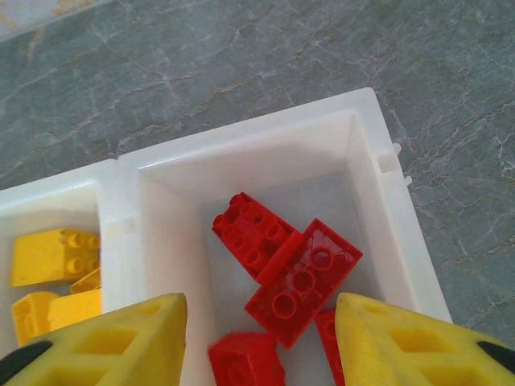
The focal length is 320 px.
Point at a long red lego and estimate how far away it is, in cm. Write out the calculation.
Pixel: (260, 239)
Edge pixels: (236, 258), (272, 213)
Size in pixels = sqrt((272 - 236)^2 + (258 - 213)^2) = 58 px
Actual size: about 3.1 cm
Distance from the camera = focal length * actual size / size in pixels = 320 * 3.1 / 58 = 17.1 cm
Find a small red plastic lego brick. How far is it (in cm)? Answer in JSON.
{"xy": [244, 358], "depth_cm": 14.8}
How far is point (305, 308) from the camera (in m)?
0.158
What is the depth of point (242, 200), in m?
0.192
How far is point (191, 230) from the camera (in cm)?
19.0
